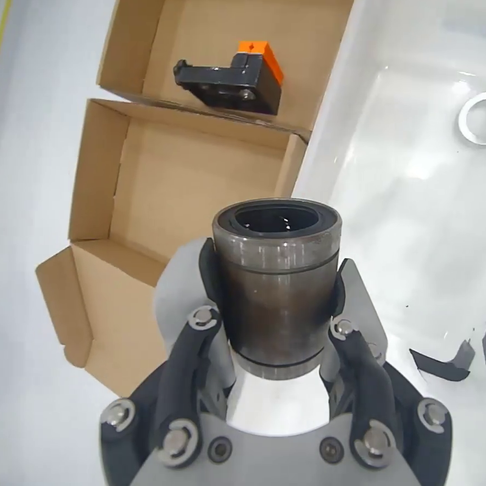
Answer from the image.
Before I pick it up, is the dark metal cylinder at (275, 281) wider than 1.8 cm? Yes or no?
yes
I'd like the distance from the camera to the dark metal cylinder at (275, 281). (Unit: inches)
around 3.6 in
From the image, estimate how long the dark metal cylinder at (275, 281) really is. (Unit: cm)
around 7.9 cm
